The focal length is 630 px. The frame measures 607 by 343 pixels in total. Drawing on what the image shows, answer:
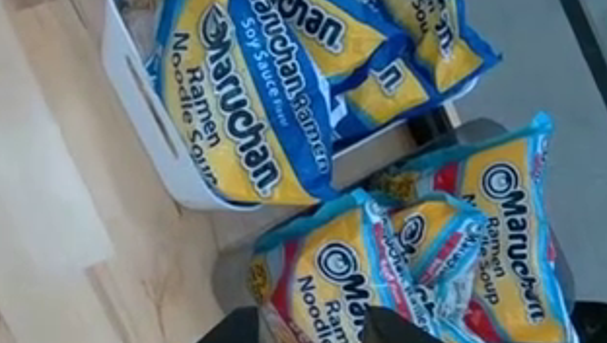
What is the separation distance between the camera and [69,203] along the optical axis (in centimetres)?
34.7

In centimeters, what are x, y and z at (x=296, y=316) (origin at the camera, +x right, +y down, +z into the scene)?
(-0.4, 7.5, 32.1)

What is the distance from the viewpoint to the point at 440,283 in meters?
0.35

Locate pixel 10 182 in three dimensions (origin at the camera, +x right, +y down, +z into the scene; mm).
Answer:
(-162, 6, 334)

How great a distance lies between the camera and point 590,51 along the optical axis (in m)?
1.80

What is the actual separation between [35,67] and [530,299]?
313mm

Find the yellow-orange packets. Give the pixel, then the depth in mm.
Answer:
[442,271], 350 mm

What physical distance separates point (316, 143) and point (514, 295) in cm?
17.1

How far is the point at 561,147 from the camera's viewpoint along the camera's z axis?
169.3 centimetres

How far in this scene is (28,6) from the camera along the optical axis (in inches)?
14.01

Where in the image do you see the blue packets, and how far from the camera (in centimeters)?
(267, 59), 27.7 centimeters

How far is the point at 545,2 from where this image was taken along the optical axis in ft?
5.76

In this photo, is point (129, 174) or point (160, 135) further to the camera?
point (129, 174)

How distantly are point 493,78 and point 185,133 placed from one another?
1.46 m

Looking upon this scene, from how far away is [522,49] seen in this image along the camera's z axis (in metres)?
1.69

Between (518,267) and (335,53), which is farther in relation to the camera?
(518,267)

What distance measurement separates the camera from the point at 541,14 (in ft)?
5.71

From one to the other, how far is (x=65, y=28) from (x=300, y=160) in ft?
0.59

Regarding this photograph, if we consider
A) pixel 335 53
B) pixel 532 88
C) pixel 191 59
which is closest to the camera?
pixel 191 59
